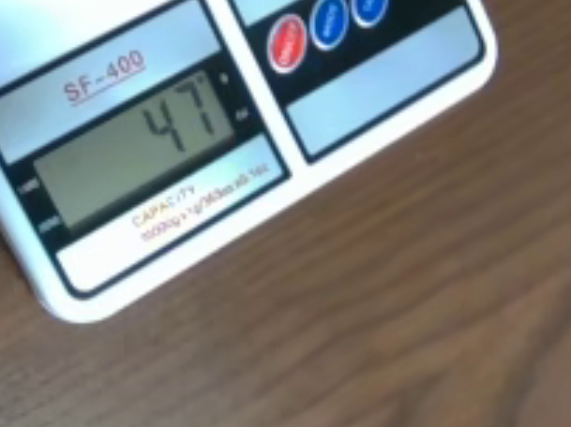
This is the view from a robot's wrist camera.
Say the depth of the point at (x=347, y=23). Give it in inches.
The point at (x=347, y=23) is at a depth of 10.0 in.
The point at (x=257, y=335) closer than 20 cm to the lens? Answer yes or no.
no
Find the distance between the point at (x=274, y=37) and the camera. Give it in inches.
From the lens, the point at (x=274, y=37) is about 9.6 in away.
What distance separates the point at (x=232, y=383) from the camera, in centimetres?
The point at (x=232, y=383) is at a depth of 24.7 cm.
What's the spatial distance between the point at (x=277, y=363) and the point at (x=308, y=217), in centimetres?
Straight-line distance, the point at (x=277, y=363) to the point at (x=308, y=217): 4.2 cm.
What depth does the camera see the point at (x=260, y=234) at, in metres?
The camera is separated from the point at (x=260, y=234) by 0.256 m.
